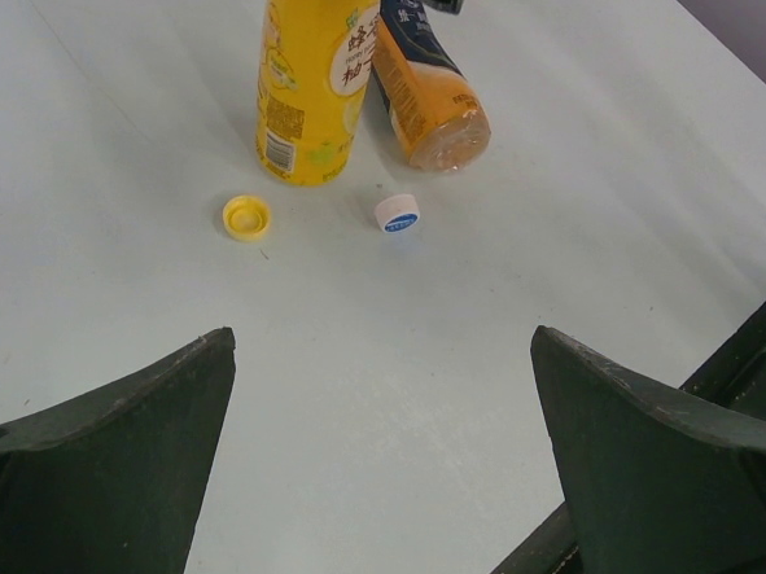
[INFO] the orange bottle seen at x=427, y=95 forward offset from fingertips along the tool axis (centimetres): 25
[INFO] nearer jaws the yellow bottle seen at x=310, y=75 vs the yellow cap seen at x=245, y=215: yellow bottle
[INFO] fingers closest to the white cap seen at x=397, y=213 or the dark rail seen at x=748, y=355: white cap
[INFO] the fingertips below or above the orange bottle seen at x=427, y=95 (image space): below
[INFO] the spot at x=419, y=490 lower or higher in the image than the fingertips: lower
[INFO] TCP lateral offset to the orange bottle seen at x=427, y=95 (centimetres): right 3
